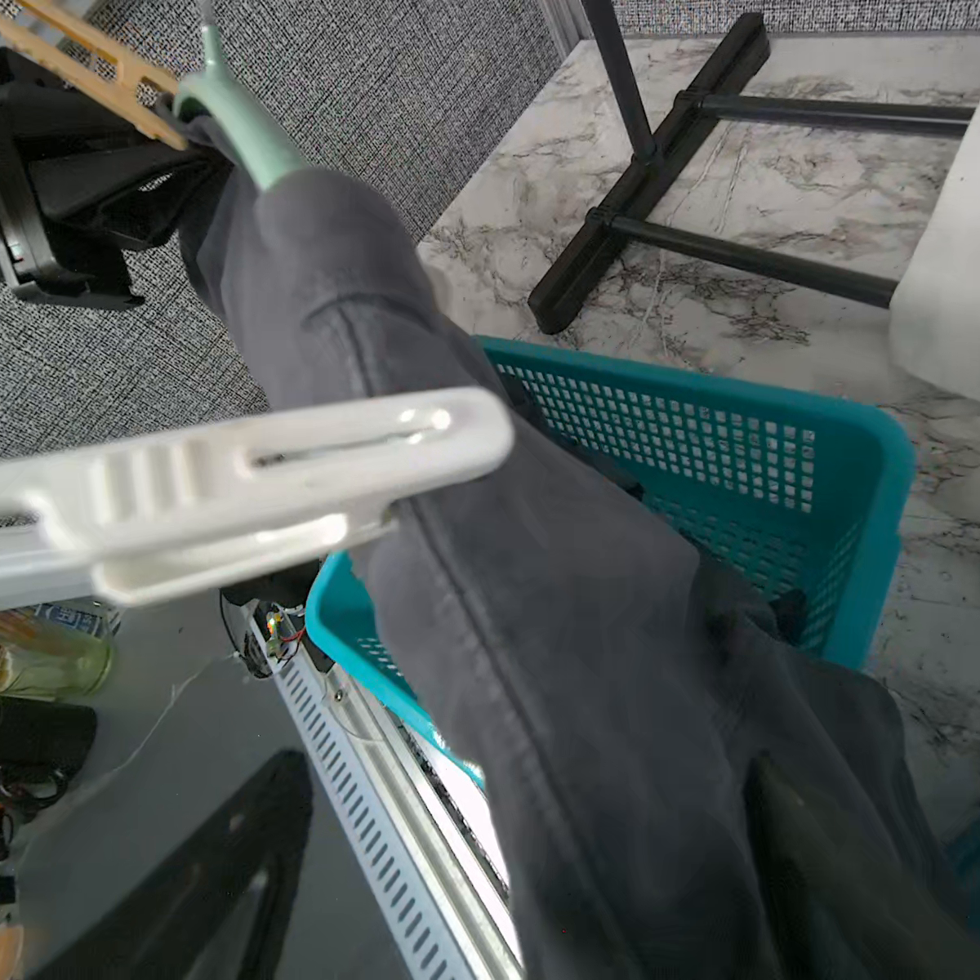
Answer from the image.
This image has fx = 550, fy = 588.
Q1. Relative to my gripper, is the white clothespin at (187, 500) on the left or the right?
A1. Left.

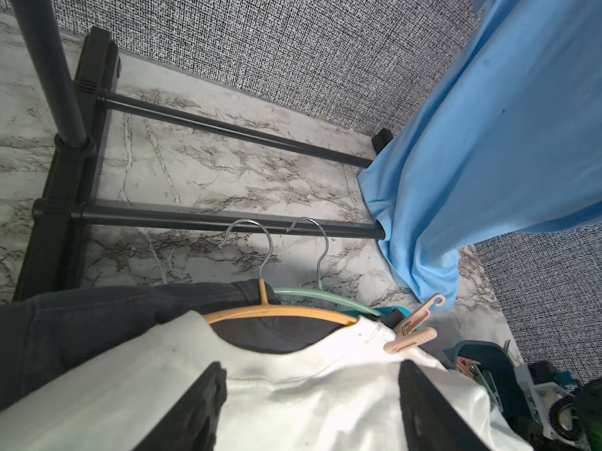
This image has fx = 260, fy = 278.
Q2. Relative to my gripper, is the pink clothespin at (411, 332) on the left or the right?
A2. Right.

